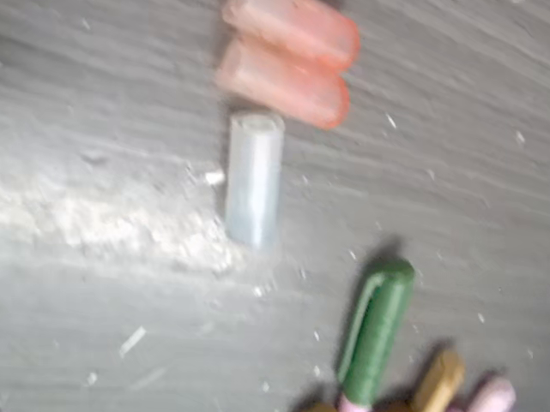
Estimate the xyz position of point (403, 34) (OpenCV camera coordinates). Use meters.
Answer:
(0.040, -0.051, 0.175)

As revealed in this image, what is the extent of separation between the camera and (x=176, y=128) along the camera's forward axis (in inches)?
6.33

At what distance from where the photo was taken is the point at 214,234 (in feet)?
0.603

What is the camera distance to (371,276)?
8.46 inches

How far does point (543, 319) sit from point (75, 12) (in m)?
0.250

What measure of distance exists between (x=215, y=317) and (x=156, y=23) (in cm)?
9.8

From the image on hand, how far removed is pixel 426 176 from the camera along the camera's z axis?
0.682 ft

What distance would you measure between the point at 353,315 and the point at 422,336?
42mm

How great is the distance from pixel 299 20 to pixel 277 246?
7.7 cm

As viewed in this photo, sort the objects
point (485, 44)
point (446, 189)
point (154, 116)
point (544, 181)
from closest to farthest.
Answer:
point (154, 116), point (485, 44), point (446, 189), point (544, 181)

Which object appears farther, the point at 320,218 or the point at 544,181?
the point at 544,181

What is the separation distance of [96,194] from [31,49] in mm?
42

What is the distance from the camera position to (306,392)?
239 mm

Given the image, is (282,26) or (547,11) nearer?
(282,26)

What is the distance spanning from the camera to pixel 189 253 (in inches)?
7.24

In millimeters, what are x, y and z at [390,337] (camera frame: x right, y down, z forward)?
(43, 43, 222)

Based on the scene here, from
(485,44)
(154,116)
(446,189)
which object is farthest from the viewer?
(446,189)

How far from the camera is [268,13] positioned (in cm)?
14.0

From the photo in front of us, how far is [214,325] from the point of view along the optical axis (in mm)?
203

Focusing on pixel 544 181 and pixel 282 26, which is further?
pixel 544 181

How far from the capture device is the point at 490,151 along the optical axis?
0.215 meters

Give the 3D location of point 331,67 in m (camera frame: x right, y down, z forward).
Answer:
(0.016, -0.037, 0.156)

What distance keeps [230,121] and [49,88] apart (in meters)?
0.050
